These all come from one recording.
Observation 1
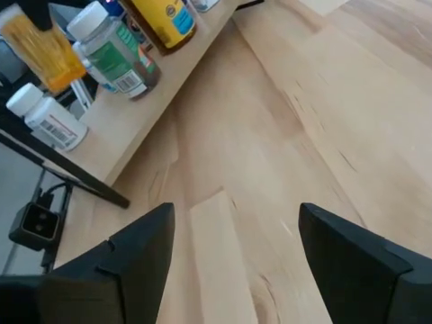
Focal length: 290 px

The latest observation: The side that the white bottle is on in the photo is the left.
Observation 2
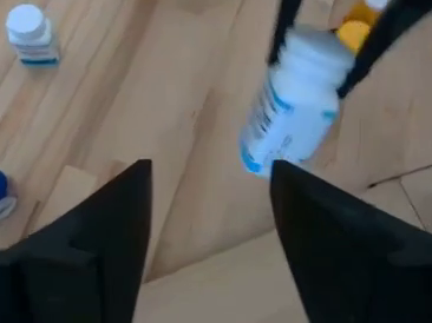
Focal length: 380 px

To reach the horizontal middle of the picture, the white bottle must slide left.
